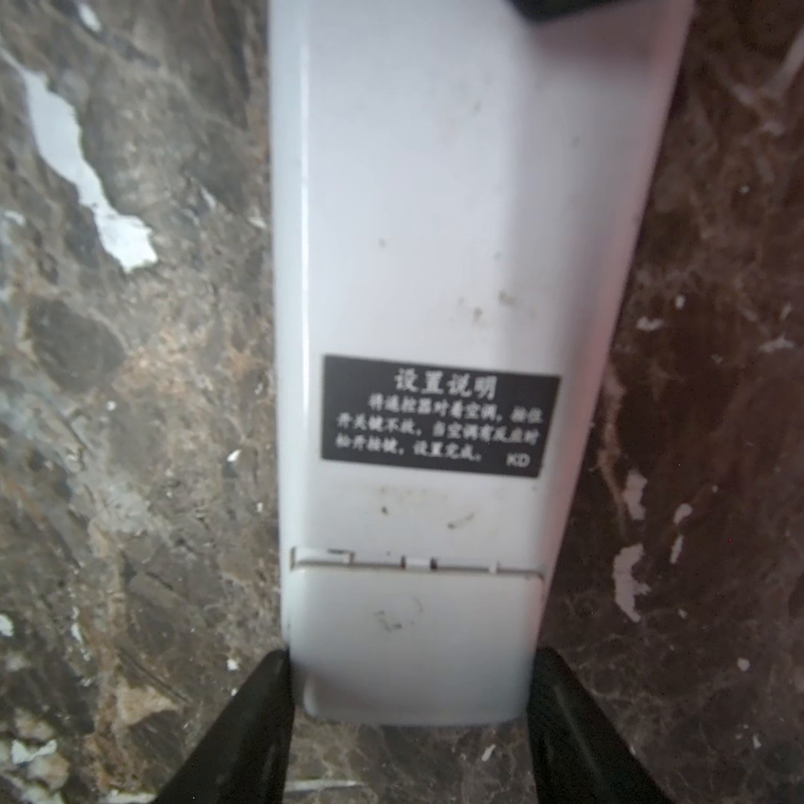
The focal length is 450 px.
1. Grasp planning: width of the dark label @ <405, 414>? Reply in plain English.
To grasp the dark label @ <405, 414>, the gripper must open about 0.6 in.
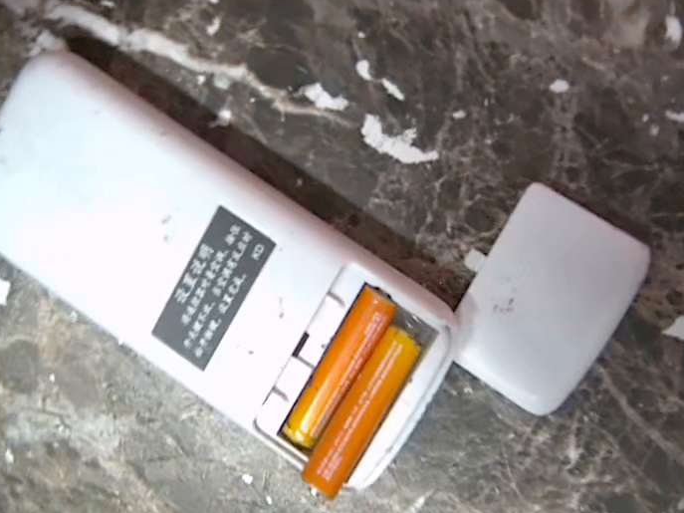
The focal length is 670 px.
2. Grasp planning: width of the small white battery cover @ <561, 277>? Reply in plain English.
To grasp the small white battery cover @ <561, 277>, the gripper must open about 1.4 in.
